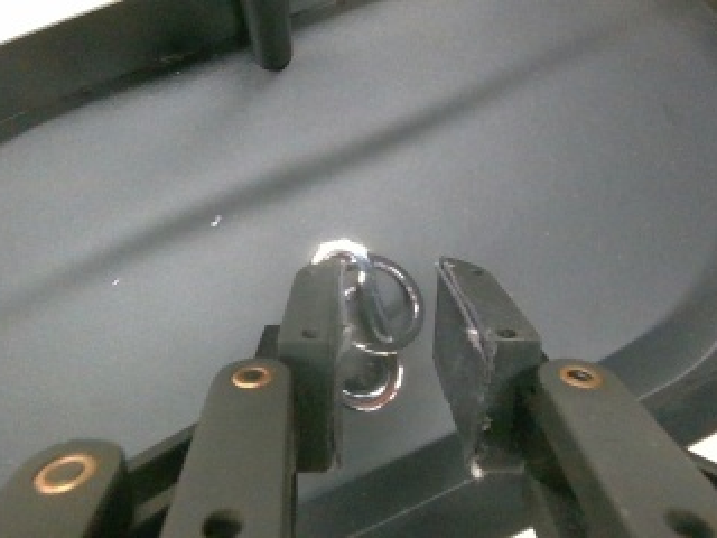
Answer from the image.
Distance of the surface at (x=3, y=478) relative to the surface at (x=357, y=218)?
Somewhere around 124 millimetres.
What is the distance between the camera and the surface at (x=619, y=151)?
The camera is 158 millimetres from the surface at (x=619, y=151).
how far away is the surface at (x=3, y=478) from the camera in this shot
The surface at (x=3, y=478) sits about 131 millimetres away.
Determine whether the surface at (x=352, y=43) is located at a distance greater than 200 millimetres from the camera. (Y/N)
N.
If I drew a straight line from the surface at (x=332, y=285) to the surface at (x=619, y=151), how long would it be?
approx 117 millimetres
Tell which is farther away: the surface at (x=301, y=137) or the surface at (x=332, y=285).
The surface at (x=301, y=137) is further away.
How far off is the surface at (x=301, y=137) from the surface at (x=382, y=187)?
It's about 28 millimetres.
